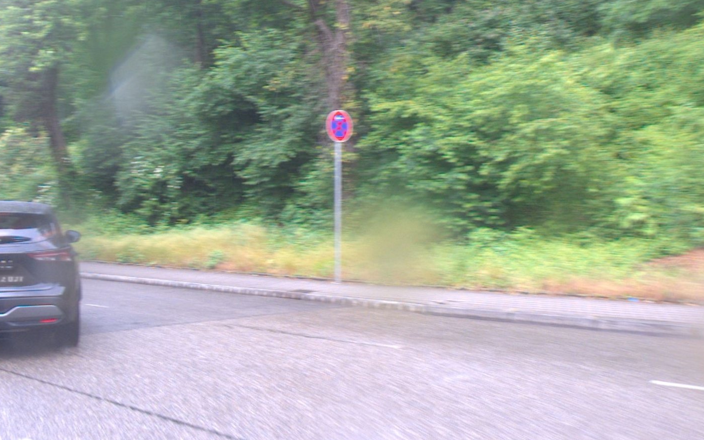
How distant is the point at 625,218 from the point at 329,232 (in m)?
7.94

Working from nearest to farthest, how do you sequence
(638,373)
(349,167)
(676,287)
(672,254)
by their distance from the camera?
1. (638,373)
2. (676,287)
3. (672,254)
4. (349,167)

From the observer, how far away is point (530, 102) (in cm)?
1620

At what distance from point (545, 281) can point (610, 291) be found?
1352mm

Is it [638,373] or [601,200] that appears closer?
[638,373]

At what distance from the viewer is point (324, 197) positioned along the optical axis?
21.4 metres

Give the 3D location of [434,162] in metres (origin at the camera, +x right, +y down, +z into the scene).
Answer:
(1.80, -1.20, 17.51)

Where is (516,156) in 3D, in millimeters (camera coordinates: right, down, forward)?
(3284, -1219, 15971)

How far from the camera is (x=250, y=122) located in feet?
85.1

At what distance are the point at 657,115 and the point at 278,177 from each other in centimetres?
1036

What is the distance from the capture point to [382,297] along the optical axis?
44.4 feet

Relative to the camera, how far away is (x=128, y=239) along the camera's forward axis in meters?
22.2

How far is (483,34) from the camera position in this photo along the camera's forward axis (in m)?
29.8

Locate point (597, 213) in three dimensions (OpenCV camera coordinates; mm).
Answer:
(4898, -132, 15808)

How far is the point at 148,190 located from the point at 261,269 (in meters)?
9.13

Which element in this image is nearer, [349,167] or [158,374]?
[158,374]

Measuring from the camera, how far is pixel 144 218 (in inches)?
1079

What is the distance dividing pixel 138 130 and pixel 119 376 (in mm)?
23406

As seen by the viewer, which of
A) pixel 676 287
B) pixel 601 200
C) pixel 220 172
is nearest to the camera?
pixel 676 287

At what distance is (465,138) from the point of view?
56.9ft

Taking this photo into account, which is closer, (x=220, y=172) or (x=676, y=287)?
(x=676, y=287)

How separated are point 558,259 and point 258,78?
1211 centimetres

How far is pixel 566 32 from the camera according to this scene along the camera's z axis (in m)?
28.7
